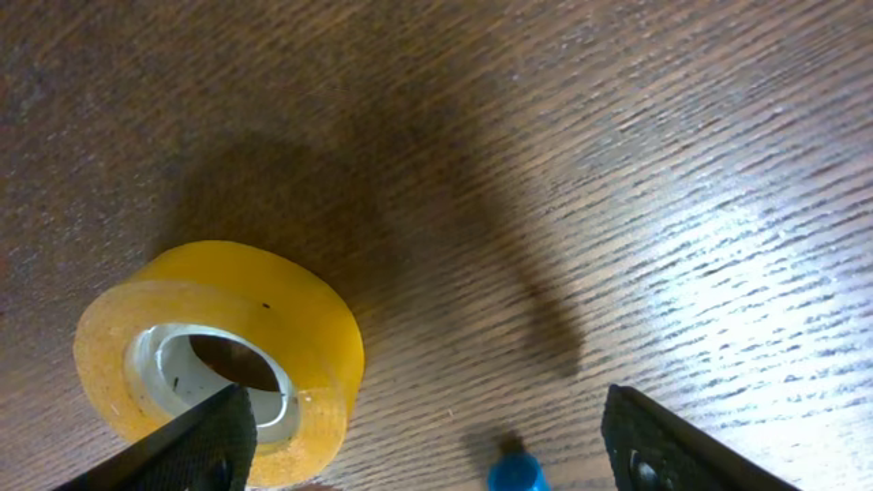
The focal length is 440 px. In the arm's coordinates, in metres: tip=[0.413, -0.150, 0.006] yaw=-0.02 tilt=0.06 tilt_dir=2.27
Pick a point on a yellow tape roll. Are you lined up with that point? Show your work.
Yellow tape roll: at (220, 288)
Where the gripper would land: (434, 367)
Offset right in the picture: about -0.039 m
Offset up in the picture: about 0.029 m
Picture right, in the arm's axes = (cos(yaw), sin(yaw)) = (cos(-0.02), sin(-0.02)) = (1.000, -0.020)
Picture up, in the arm's axes = (-sin(yaw), cos(yaw)) = (0.020, 1.000)
Move = offset right * picture right + offset up * picture up = -0.039 * (1.000, -0.020) + 0.029 * (0.020, 1.000) = (-0.038, 0.030) m
Goal = tip + move = (0.413, -0.150) + (-0.038, 0.030) = (0.375, -0.120) m
Distance to move = sqrt((-0.038)^2 + 0.030^2) = 0.048 m
Lined up (within 0.02 m)? 0.048 >= 0.02, so no
